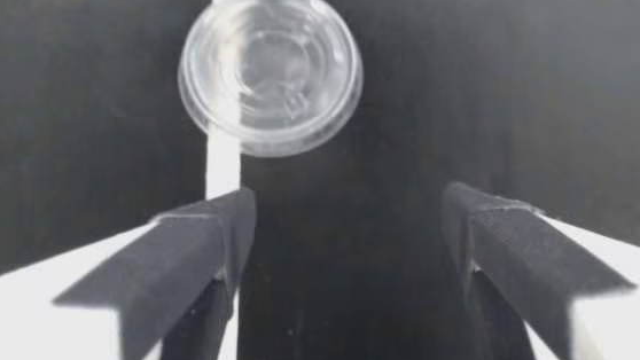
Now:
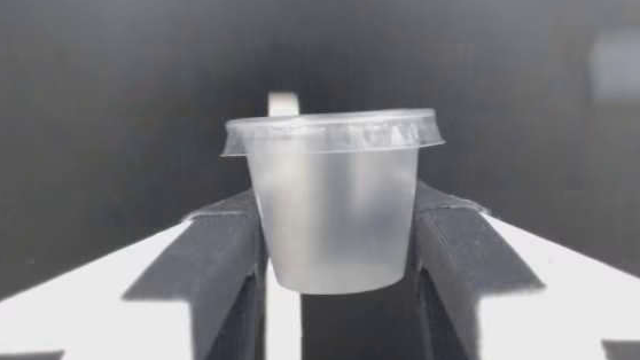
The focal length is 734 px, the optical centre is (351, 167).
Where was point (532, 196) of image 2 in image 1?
[473, 37]
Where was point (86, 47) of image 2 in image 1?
out of view
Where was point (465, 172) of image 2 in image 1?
[407, 13]
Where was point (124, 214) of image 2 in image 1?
[63, 49]
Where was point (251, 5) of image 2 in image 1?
out of view
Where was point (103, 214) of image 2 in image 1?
[41, 48]
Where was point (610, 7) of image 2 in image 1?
out of view
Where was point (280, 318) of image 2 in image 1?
[219, 149]
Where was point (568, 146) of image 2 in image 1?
out of view
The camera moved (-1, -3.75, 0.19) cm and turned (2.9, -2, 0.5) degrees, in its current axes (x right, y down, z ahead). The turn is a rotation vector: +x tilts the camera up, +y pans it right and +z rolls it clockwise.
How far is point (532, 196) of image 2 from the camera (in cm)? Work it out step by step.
Match in image 1: (473, 37)
Lens distortion: small
With the camera's turn undone = (473, 37) rotated by (-2.9, 2, -0.5) degrees = (497, 73)
Parallax in y = 73 − 196 = -123 px
Pixels from centre = 73 − 167 = -94 px
Depth = (focal length × move down − pixels from centre × move ahead) / parallax = (734 × (-3.75) − (-94) × 0.19) / (-123) = (-2752.5 − (-17.86)) / (-123) = -2734.64 / (-123) = 22.2 cm
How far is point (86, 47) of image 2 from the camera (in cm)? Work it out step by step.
Match in image 1: out of view, so can't triangulate
Depth ≈ 23.2 cm
